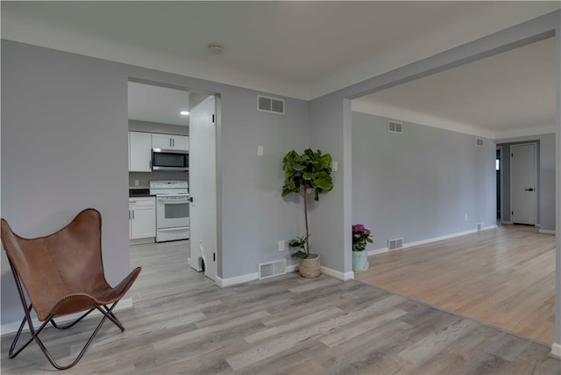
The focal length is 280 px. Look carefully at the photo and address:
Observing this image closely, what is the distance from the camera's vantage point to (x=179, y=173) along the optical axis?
21.4 feet

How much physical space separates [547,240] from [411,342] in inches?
224

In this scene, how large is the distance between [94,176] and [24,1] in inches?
52.9

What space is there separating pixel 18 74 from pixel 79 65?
1.41ft

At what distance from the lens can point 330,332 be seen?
7.39ft

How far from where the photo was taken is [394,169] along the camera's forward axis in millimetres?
4906

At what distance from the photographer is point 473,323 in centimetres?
239

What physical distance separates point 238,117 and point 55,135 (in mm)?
1738

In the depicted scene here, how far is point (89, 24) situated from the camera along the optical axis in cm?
232

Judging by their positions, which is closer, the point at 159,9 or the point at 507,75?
the point at 159,9

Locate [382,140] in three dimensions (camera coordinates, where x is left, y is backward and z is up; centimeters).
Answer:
(-171, -474, 79)

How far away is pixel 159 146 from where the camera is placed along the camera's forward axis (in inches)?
234

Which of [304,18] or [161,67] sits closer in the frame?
[304,18]

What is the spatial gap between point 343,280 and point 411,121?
3324 millimetres

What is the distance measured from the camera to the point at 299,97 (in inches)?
150

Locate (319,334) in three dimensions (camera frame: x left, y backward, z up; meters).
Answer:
(-0.31, -2.23, -1.15)

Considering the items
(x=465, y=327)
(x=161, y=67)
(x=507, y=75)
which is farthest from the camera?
(x=507, y=75)

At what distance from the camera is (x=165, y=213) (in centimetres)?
569

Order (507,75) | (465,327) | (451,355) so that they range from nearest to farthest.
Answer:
(451,355) → (465,327) → (507,75)

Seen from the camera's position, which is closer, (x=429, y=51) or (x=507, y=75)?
(x=429, y=51)

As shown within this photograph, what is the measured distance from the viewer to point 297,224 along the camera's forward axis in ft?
12.5

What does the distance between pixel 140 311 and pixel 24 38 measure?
249 cm

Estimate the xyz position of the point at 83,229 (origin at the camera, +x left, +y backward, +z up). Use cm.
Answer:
(167, -240, -36)
